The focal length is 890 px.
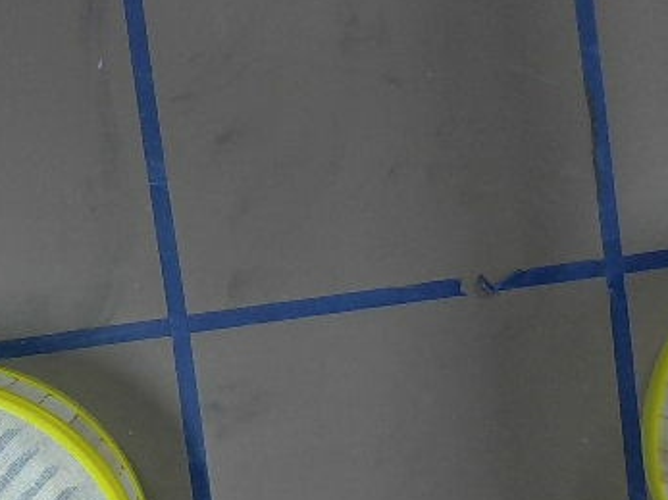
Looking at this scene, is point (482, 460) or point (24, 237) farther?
point (482, 460)

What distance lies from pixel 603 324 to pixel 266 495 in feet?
0.675

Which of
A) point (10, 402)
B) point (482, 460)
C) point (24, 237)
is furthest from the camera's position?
point (482, 460)

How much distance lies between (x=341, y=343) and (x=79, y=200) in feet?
0.523

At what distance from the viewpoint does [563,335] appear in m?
0.499

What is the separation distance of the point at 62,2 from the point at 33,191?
9.9cm

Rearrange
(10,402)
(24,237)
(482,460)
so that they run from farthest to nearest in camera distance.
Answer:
(482,460) → (24,237) → (10,402)

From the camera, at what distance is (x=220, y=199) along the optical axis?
47.4 cm

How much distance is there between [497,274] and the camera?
494mm

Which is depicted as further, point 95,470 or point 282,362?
point 282,362

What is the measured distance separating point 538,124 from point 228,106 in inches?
6.53

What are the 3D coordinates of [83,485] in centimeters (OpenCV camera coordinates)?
(-12.6, 11.9, 43.3)

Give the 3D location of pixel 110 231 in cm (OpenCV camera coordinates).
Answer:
(-11.8, -1.0, 46.6)

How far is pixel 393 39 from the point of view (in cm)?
48.8

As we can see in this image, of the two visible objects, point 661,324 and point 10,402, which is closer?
point 10,402

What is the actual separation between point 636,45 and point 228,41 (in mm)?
218

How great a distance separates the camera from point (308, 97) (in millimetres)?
481

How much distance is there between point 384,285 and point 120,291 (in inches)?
5.58

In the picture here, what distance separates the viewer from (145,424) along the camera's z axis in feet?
1.529

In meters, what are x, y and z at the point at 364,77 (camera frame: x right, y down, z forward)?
(0.016, -0.091, 0.485)

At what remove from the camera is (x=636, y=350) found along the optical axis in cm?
50.5

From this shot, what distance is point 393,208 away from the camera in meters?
0.487

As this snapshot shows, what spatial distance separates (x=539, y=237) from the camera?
0.497m
